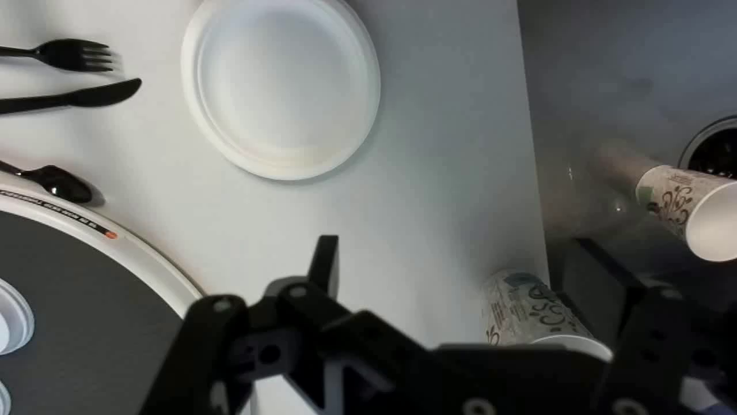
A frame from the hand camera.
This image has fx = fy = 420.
(1) Give me the depth of the point at column 257, row 272.
Solution: 40.3 centimeters
(2) How far back from the lens is the point at column 515, row 78?
Solution: 33.0 centimeters
(3) How distant is the point at column 257, row 272 from the point at column 455, row 44?
Solution: 26.7 centimeters
(4) Estimate how far the point at column 229, row 272 lies from the point at column 72, row 67 in the physical scene.
Solution: 21.2 centimeters
(5) depth from camera for the point at column 455, row 44
Solution: 32.3 centimeters
